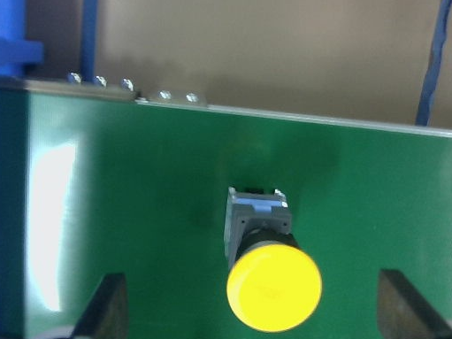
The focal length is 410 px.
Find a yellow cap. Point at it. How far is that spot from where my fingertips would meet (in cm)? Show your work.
Where the fingertips would meet: pixel (248, 281), depth ~ 16.0 cm
Yellow cap: pixel (273, 288), depth ~ 16.8 cm
Ahead = object depth - fingertip depth = 16.8 - 16.0 = 0.8 cm
Right of the fingertips ~ 1.1 cm
Down from the fingertips ~ 0.6 cm
Total distance = sqrt(ahead**2 + right**2 + down**2) = sqrt(0.8**2 + 1.1**2 + 0.6**2) = 1.5 cm
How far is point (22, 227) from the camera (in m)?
0.23
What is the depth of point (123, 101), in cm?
21.9
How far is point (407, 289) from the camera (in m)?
0.13
